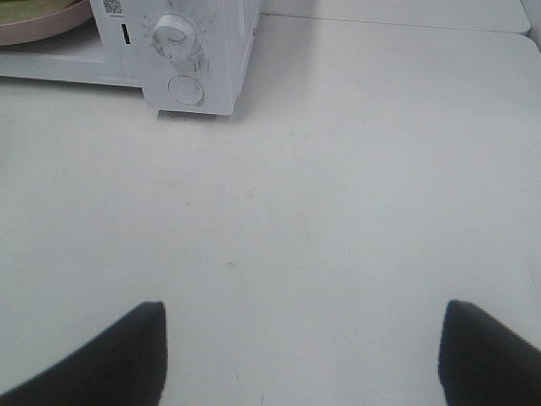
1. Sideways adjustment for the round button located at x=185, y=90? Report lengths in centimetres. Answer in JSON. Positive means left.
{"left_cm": 11.5}
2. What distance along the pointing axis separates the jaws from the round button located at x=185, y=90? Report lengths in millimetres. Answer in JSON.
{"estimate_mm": 407}
